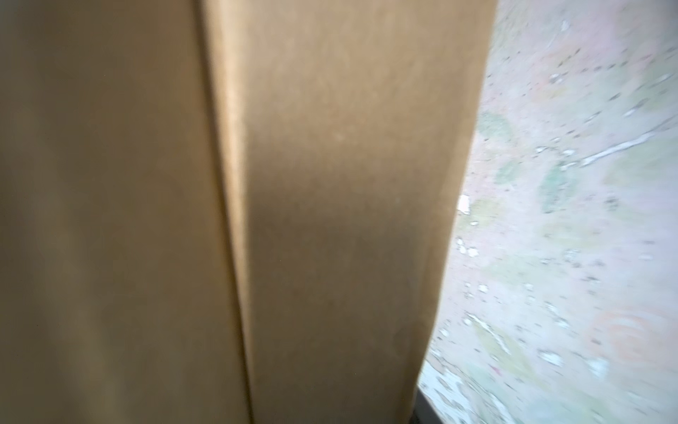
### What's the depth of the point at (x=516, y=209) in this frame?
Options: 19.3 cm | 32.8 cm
19.3 cm

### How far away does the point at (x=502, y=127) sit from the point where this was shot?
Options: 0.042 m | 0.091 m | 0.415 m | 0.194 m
0.194 m

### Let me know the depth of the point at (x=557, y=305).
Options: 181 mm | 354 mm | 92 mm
181 mm

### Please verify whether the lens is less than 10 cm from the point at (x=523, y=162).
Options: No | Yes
No

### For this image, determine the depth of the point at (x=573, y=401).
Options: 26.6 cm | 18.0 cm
18.0 cm

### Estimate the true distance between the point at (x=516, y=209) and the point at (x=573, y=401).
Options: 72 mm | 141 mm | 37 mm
141 mm

